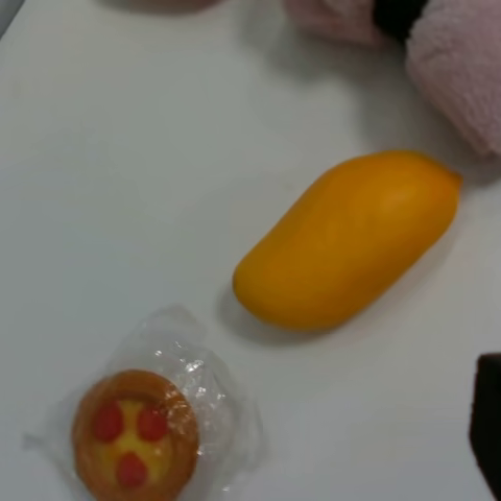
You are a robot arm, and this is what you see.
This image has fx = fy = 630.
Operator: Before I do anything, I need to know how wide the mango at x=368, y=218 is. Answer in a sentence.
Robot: That'd be about 63 millimetres.
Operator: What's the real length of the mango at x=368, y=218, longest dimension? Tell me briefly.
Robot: Around 113 millimetres long.
